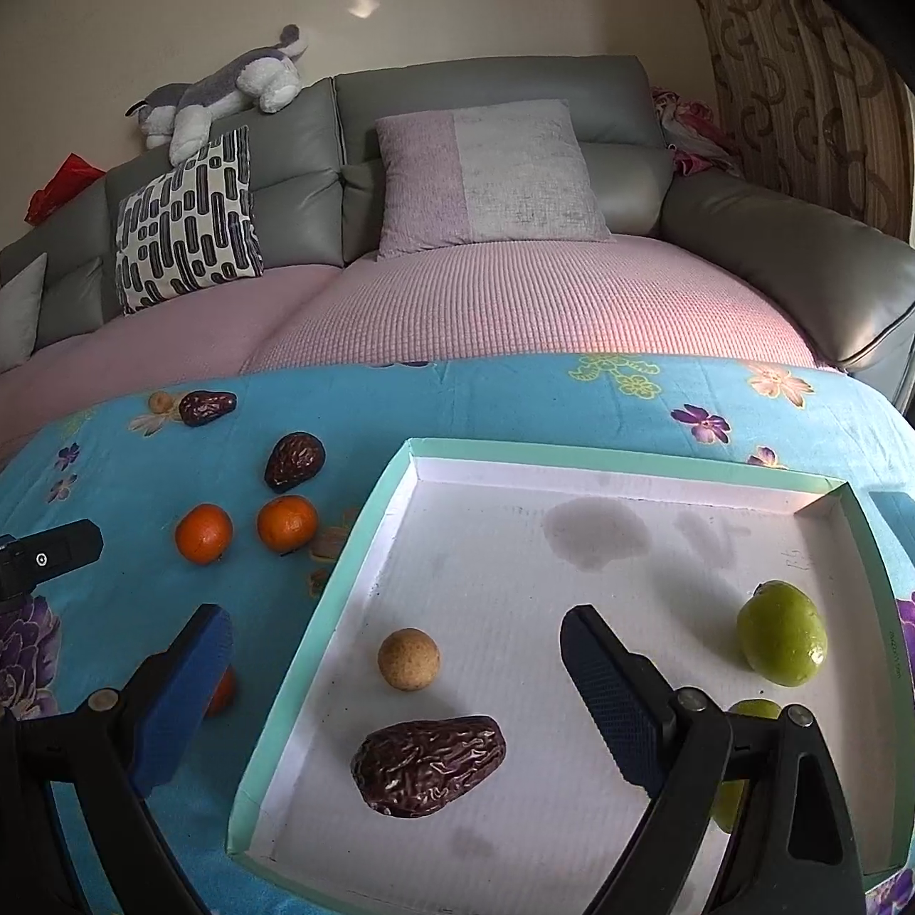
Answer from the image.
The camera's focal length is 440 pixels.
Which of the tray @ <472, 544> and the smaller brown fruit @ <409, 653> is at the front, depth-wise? The smaller brown fruit.
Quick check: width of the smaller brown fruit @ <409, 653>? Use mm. 25 mm.
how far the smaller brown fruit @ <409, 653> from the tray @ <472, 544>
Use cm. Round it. 8 cm.
